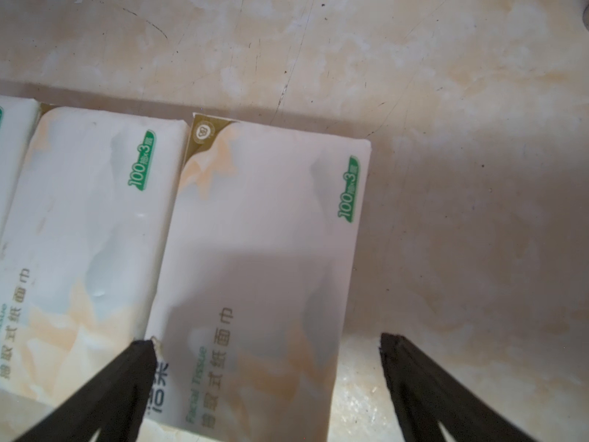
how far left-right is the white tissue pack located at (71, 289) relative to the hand Left: 9.1 cm.
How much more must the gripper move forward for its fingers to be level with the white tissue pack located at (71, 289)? 2.6 cm.
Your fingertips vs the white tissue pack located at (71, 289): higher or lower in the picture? Lower.
